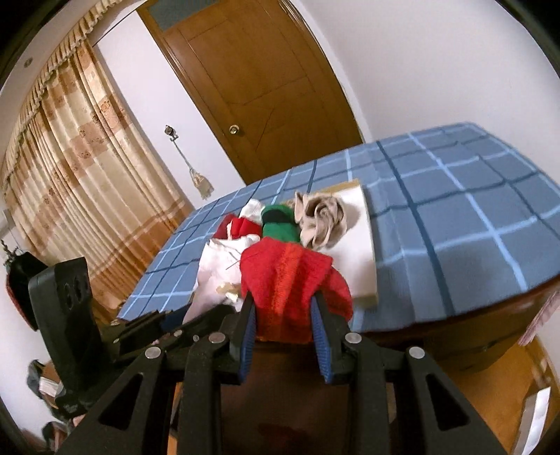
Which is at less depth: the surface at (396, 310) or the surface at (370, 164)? The surface at (396, 310).
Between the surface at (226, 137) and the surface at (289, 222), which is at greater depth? The surface at (226, 137).
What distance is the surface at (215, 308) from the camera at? ~15.5 cm.
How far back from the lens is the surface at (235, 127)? ~123.9 cm.
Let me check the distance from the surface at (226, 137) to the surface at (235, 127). ~8.9 cm.
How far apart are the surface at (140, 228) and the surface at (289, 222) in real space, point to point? ~152.8 cm.
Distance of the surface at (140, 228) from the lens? ~141.0 cm.
